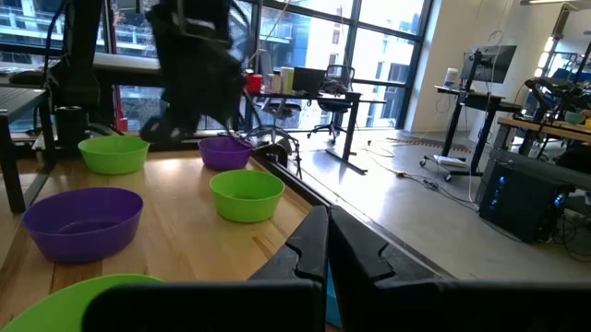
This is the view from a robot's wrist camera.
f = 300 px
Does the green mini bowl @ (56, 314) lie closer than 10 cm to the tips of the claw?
No

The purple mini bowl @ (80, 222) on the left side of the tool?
Yes

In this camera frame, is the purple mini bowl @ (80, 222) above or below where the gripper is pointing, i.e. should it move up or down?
Down

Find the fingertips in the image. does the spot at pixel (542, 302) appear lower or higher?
Lower

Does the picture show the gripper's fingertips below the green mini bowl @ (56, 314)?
No

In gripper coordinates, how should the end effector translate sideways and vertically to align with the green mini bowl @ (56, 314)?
Left: 19.9 cm; down: 13.1 cm

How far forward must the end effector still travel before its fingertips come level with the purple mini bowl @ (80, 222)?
24.1 cm

